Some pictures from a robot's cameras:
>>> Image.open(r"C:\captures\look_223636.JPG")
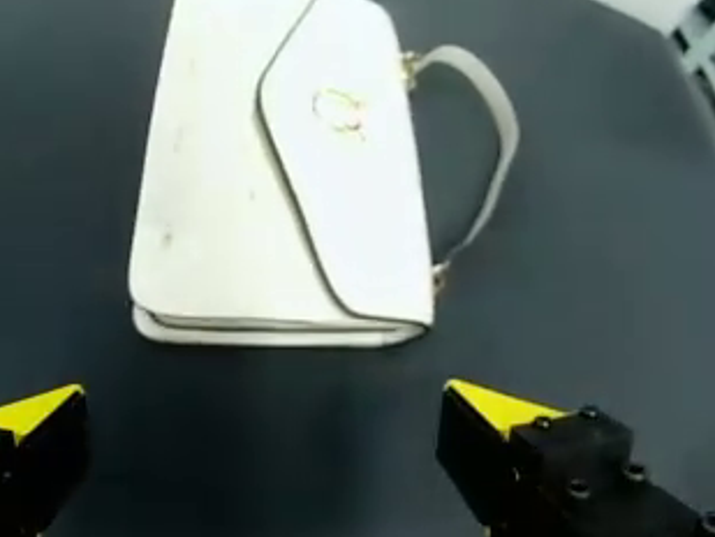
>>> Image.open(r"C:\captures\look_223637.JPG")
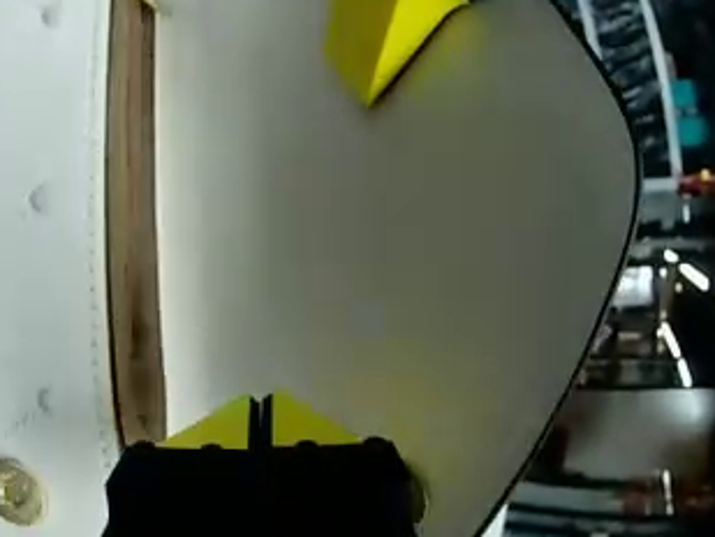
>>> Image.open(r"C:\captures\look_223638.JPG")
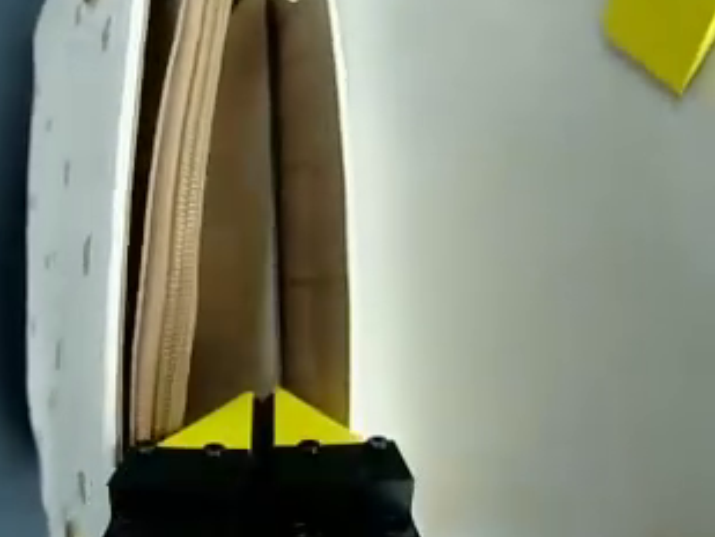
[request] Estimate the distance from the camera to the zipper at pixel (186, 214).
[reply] The depth is 0.086 metres.
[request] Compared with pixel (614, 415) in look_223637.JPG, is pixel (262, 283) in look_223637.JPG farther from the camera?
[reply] No.
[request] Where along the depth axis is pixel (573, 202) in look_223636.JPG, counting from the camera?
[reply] It's about 0.345 metres away.
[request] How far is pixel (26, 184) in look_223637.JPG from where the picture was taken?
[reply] The depth is 0.098 metres.
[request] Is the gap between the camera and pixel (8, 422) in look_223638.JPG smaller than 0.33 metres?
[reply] Yes.
